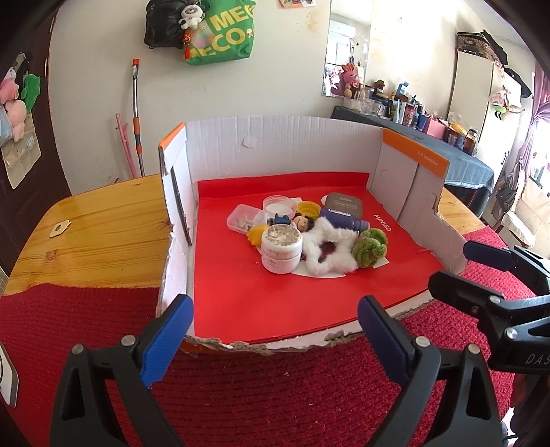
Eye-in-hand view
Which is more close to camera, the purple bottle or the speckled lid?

the speckled lid

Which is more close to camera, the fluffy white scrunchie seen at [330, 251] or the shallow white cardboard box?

the fluffy white scrunchie

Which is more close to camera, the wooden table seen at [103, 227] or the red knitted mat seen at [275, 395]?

the red knitted mat

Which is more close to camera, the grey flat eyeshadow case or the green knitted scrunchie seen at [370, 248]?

the green knitted scrunchie

